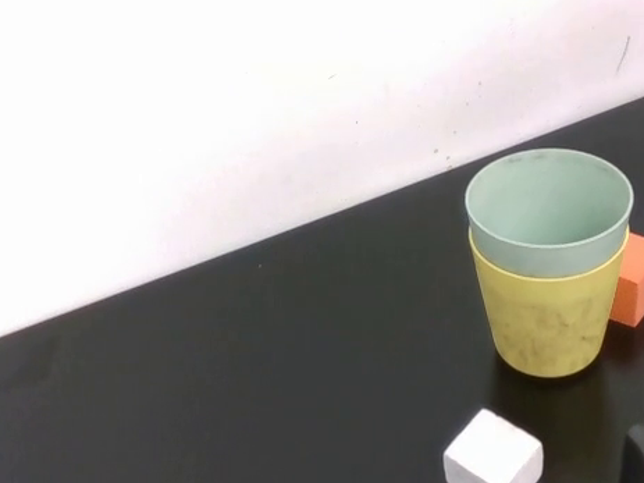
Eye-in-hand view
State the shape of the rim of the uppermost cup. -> Round
quick check: the spot at [235, 6] or the white cube seen at [493, 461] closer to cam? -> The white cube seen at [493, 461].
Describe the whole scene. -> Two nested cups, a pale green one inside a yellow one, stand on a dark surface in front of a white wall with a few dark marks. An orange block is partly hidden behind the cups at the right edge. A white block sits nearer the camera, cut off by the bottom of the photo.
Range to the spot at [358, 409]? I need it in inches. -> 18.6 inches.
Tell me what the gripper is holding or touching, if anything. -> No gripper can be clearly seen holding or touching anything in this view.
